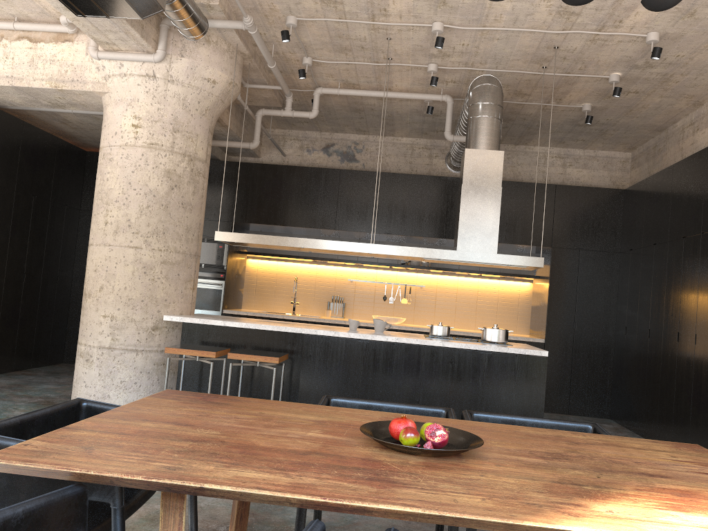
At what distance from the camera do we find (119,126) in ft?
19.1

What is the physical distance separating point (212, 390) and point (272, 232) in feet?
12.9

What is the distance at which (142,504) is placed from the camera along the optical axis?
94.2 inches

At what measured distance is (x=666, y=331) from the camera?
647 cm

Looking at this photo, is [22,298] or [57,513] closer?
[57,513]

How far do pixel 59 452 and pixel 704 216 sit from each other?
19.5 feet

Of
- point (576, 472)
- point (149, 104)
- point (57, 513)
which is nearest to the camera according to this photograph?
point (57, 513)

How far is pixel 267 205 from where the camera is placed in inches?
334

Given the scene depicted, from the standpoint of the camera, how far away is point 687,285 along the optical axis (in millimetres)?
6081

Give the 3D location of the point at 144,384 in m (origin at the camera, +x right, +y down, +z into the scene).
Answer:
(-1.96, 1.11, 5.72)

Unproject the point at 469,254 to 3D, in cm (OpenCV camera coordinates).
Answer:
(108, -11, 571)

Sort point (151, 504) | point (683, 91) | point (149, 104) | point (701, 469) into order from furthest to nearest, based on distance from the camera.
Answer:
point (683, 91)
point (149, 104)
point (151, 504)
point (701, 469)

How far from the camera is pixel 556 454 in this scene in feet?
7.35

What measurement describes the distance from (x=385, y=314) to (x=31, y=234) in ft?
16.1

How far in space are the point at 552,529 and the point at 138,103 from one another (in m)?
5.43

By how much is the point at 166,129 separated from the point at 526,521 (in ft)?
17.2

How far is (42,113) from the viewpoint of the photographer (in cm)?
745

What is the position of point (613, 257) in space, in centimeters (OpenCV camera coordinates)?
(342, -10, 807)

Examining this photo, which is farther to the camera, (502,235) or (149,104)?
(502,235)

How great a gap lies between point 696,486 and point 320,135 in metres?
8.21

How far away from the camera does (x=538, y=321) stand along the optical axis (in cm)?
857

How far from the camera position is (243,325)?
562 centimetres

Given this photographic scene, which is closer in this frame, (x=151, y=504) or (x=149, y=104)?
(x=151, y=504)
